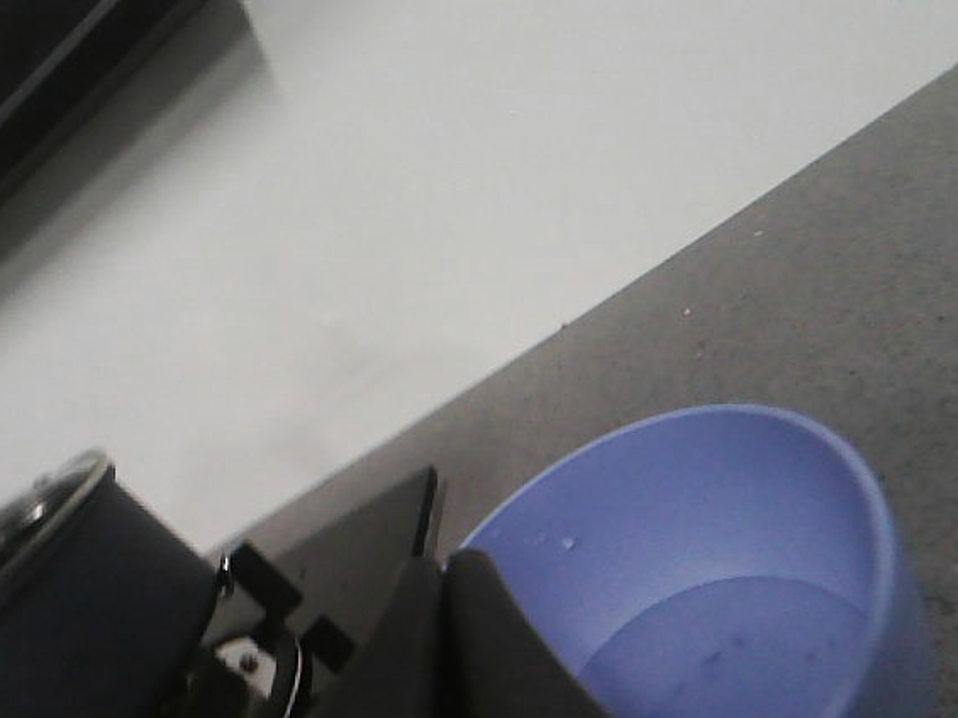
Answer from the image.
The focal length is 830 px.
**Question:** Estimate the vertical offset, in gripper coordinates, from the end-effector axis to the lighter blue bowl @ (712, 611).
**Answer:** down 9.0 cm

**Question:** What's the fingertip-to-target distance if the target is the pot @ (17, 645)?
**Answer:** 27.7 cm

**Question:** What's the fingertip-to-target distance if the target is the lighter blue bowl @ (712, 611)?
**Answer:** 17.8 cm

